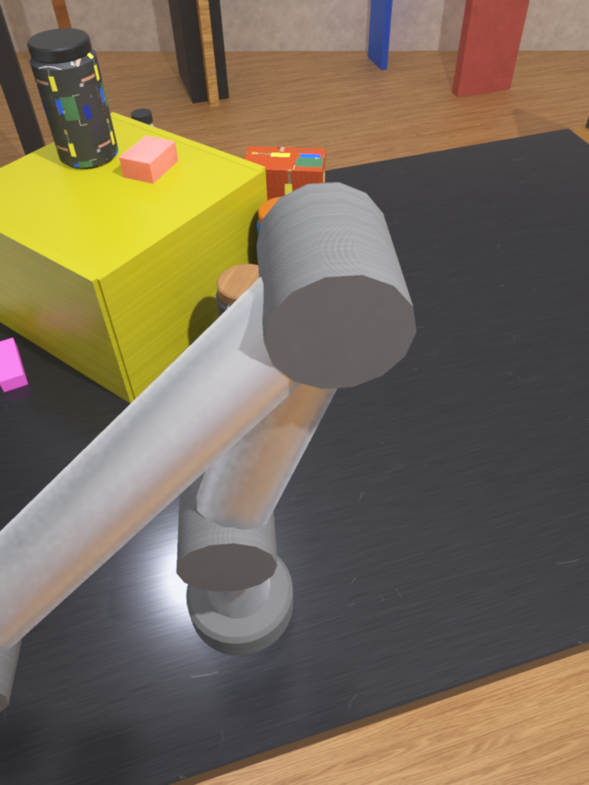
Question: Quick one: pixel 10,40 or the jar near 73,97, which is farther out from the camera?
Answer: pixel 10,40

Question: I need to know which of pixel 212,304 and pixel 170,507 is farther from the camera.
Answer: pixel 212,304

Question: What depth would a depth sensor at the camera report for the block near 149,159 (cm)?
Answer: 75.9

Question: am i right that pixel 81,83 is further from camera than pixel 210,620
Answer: Yes

